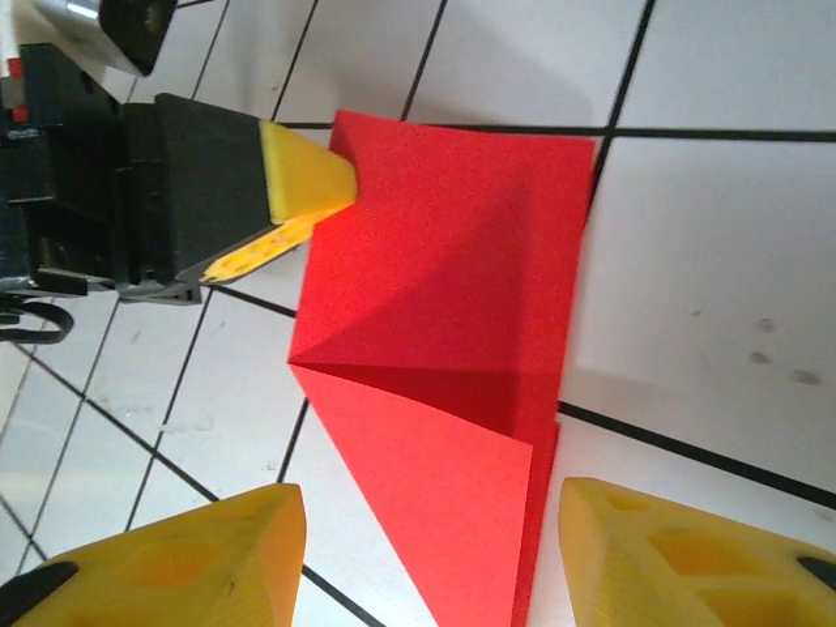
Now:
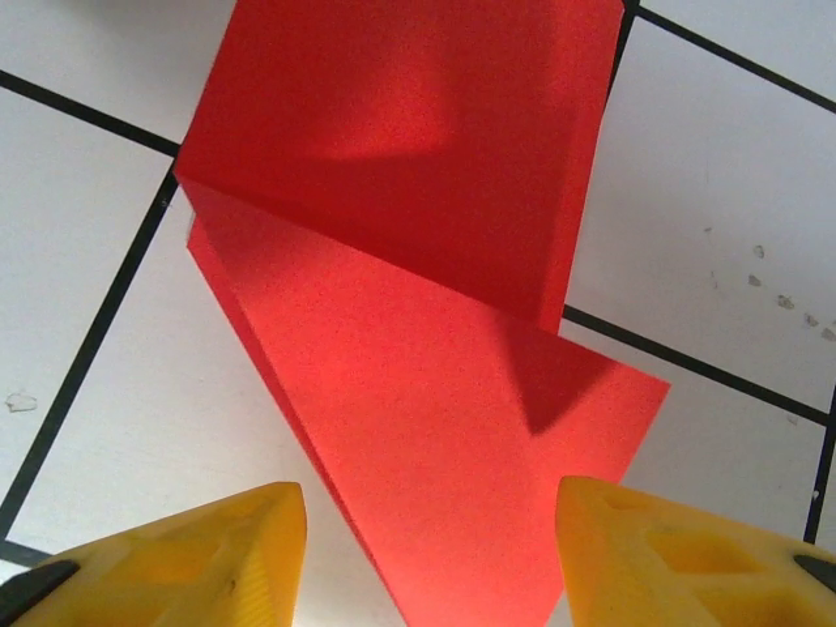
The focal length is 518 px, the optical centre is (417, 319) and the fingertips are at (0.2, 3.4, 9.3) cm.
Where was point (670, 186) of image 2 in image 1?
[654, 281]
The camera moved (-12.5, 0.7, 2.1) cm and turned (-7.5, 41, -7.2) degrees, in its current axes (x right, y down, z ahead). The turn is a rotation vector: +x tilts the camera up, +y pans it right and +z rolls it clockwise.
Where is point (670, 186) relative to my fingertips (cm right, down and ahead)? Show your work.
Same point in image 1: (654, 281)
Lens distortion: small
With the camera's turn undone = (654, 281) rotated by (7.5, -41, 7.2) degrees = (273, 218)
Disparity in x = 273 - 670 = -397 px
Pixels from centre = 273 - 417 = -144 px
Depth = (focal length · move right - pixels from centre · move ahead) / disparity = (518 · (-12.5) - (-144) · 2.1) / (-397) = (-6475 - (-302.4)) / (-397) = -6172.6 / (-397) = 15.5 cm
Right of the camera = (x - centre x) · depth / focal length = (670 - 417) · 15.5 / 518 = 7.6 cm
Down from the camera = (y - centre y) · depth / focal length = (186 - 319) · 15.5 / 518 = -4.0 cm
Offset = (right, down, depth) - fingertips = (7.6, -4.0, 15.5) - (0.2, 3.4, 9.3) = (7.4, -7.4, 6.2) cm
Between the fingers? no
